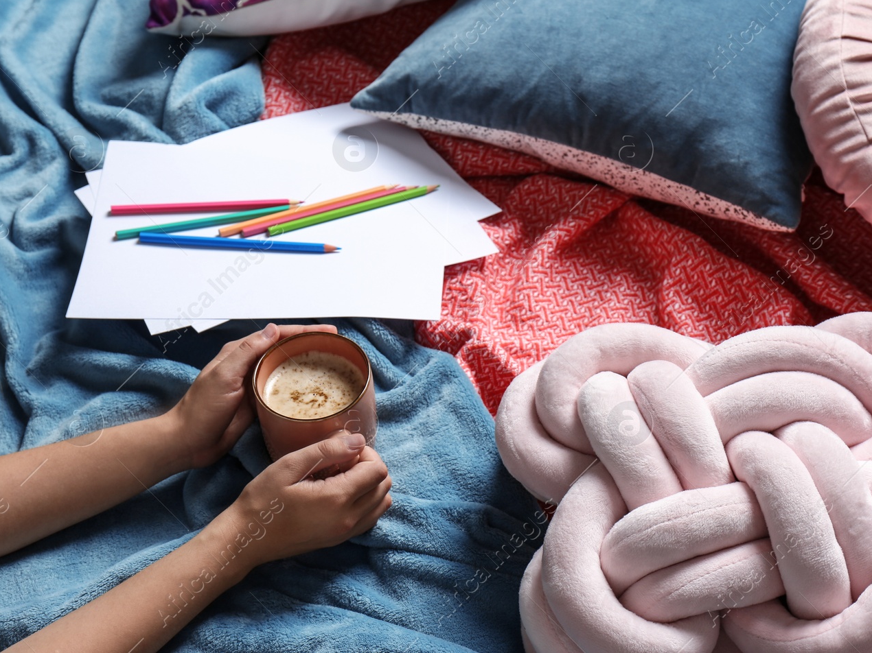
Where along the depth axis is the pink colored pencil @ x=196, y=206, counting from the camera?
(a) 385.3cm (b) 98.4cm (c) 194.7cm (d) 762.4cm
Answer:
(b) 98.4cm
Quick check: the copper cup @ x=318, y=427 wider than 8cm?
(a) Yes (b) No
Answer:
(a) Yes
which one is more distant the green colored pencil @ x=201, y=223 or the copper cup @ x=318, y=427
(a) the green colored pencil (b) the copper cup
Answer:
(a) the green colored pencil
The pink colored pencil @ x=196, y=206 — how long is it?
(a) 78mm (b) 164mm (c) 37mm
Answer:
(b) 164mm
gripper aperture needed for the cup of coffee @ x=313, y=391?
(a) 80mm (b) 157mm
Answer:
(a) 80mm
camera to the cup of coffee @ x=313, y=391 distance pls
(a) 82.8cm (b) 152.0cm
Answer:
(a) 82.8cm
